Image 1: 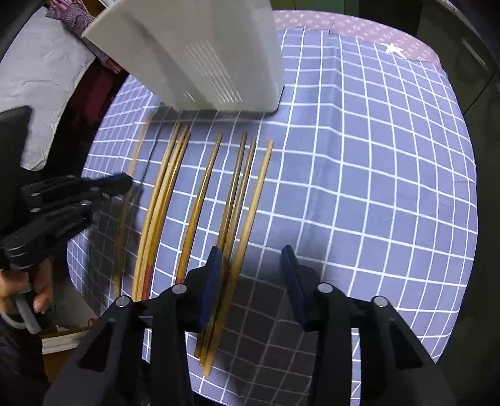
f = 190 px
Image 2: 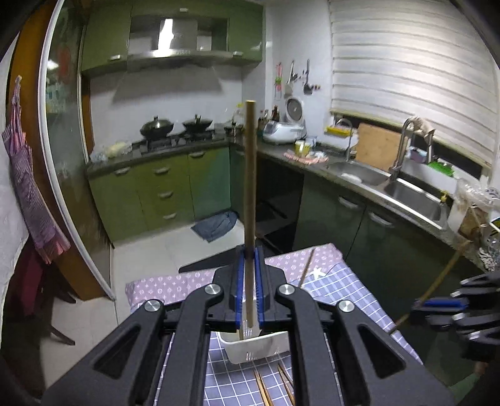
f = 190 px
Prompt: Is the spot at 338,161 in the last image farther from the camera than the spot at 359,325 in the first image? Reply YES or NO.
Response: YES

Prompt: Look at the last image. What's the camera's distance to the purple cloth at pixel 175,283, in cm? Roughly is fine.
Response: 45 cm

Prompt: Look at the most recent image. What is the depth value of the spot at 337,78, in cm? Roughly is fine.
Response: 121 cm

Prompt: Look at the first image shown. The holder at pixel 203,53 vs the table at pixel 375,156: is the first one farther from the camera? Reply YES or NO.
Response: NO

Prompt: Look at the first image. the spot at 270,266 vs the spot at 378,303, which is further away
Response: The spot at 270,266

